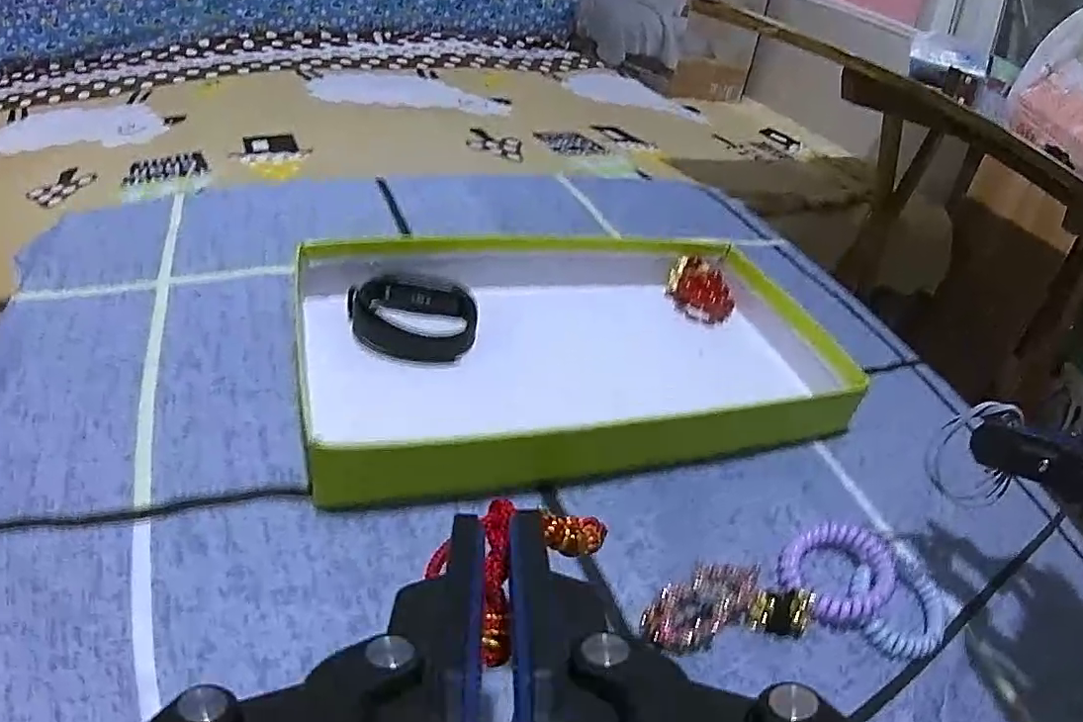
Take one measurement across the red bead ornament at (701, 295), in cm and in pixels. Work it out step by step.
Actual size: about 4.8 cm
Opposite edges: (680, 258), (717, 323)
Size in pixels = sqrt((717 - 680)^2 + (323 - 258)^2) = 75 px
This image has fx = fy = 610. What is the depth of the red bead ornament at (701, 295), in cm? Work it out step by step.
Depth = focal length * actual size / size in pixels = 610 * 4.8 / 75 = 39.0 cm
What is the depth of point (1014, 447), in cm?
18.2
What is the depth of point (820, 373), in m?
0.316
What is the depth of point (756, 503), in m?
0.250
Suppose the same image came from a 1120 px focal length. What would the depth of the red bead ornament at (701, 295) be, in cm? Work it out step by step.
Depth = focal length * actual size / size in pixels = 1120 * 4.8 / 75 = 71.7 cm
